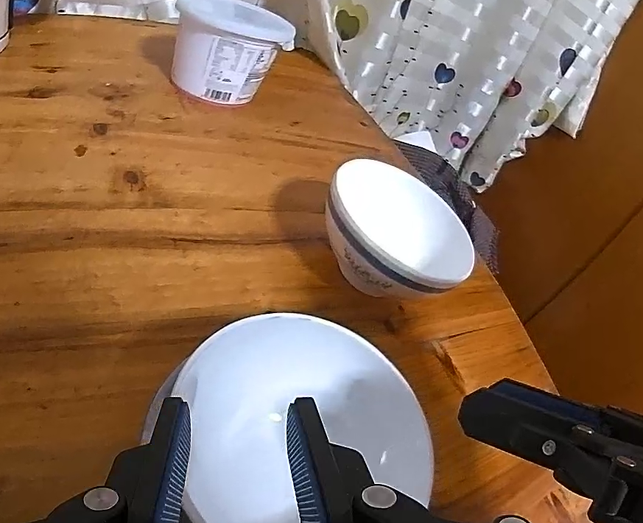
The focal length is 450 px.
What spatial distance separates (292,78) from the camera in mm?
549

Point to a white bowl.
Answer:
(242, 417)

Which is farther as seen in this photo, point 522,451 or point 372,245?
point 372,245

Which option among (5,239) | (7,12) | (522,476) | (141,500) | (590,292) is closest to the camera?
(141,500)

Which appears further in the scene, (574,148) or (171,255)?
(574,148)

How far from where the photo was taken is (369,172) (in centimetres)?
32.4

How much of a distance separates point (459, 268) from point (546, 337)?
84.2 centimetres

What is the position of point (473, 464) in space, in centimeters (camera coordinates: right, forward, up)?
(10.6, 26.6, -12.9)

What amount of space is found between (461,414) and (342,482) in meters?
0.09

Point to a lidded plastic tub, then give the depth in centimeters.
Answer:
[227, 48], 36.8 centimeters

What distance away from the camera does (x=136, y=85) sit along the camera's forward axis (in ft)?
1.27

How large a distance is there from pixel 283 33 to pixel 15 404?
37.4 centimetres

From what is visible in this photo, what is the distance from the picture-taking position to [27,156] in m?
0.27

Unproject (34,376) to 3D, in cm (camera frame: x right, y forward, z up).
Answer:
(-13.4, 17.7, -5.4)

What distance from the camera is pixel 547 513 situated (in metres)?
0.27

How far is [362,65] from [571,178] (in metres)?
0.55

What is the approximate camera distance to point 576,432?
12.7cm

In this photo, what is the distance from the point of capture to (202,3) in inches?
14.74

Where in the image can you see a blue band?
[369, 264]

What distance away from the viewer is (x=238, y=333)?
0.18 meters
